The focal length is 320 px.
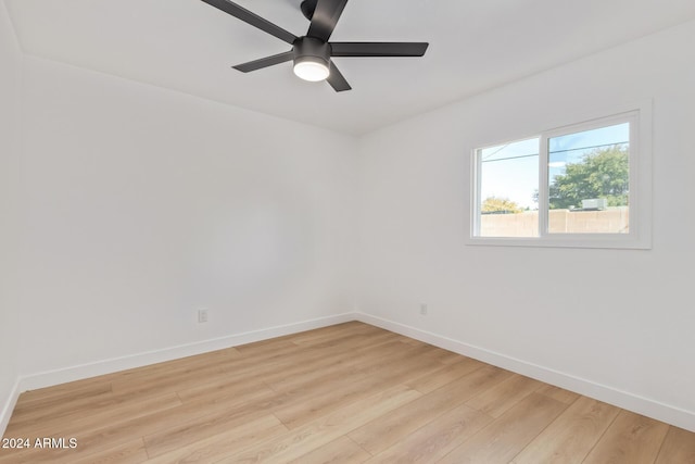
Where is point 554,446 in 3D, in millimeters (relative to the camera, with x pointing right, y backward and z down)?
(1163, -1791, 1203)

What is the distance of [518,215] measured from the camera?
2801 millimetres

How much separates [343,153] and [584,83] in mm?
2576

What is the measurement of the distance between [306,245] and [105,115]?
2219 millimetres

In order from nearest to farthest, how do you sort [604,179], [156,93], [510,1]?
1. [510,1]
2. [604,179]
3. [156,93]

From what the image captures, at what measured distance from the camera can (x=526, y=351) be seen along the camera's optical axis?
2.65 metres

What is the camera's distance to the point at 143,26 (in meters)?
2.01

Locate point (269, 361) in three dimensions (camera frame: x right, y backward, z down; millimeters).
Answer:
(-709, -2906, 1179)

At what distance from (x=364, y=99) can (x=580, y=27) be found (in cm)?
170

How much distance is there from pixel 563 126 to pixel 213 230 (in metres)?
3.17

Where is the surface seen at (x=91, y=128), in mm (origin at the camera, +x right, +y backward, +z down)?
(-2033, -2531, -820)

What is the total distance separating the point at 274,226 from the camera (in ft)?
11.6

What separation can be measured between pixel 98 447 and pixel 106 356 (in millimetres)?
1075

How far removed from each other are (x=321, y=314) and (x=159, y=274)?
1.89 metres

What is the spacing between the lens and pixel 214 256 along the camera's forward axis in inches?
124

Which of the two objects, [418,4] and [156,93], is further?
[156,93]

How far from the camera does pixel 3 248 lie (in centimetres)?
189

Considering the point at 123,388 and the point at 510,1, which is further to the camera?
the point at 123,388

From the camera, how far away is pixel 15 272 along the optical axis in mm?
2203

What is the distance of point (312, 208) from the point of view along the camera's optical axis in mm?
3873

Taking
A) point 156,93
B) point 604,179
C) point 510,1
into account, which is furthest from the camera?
point 156,93

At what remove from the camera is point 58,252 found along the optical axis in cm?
241
